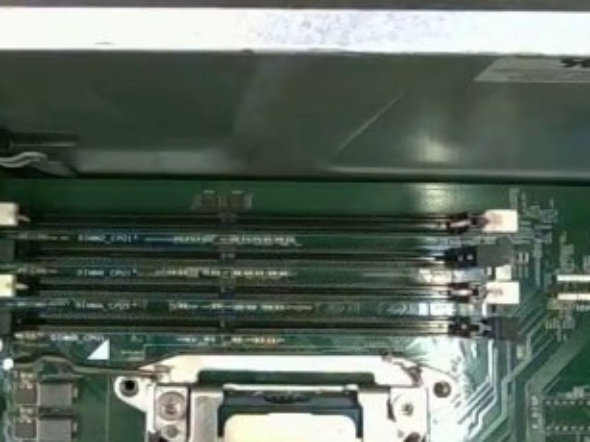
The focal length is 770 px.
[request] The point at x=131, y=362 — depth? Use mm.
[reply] 224 millimeters
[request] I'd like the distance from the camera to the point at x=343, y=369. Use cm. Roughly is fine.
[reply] 23 centimeters
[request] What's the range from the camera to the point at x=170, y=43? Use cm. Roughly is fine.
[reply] 9 centimeters
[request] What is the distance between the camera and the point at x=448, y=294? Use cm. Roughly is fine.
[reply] 24 centimeters
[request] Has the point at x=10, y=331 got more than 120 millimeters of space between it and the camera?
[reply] yes
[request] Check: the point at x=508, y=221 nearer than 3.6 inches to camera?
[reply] no
